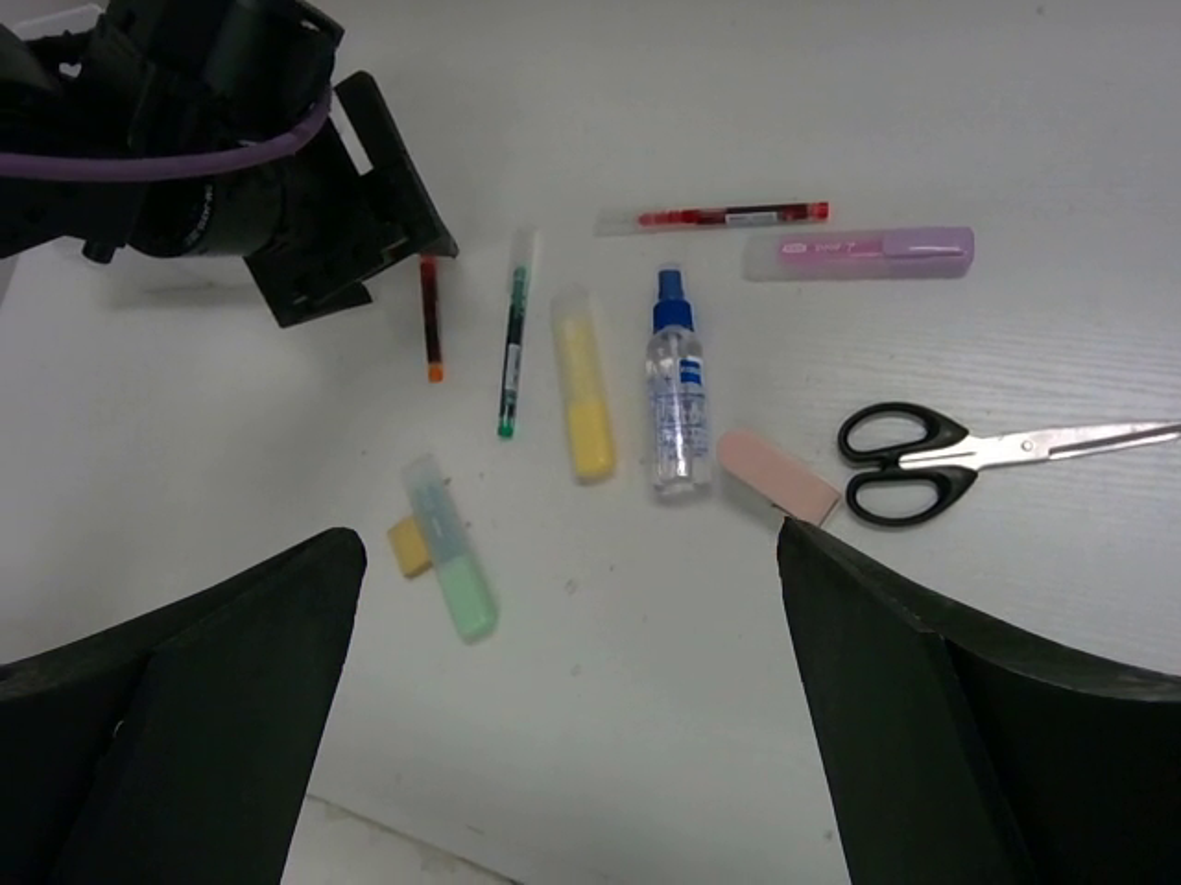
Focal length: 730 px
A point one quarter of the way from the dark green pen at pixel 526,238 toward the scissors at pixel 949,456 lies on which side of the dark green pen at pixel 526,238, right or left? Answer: right
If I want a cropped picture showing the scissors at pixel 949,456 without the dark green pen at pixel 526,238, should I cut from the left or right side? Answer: left
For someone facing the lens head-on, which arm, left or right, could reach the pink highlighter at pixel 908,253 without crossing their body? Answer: left
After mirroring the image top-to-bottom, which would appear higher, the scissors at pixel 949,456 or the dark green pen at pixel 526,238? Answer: the scissors
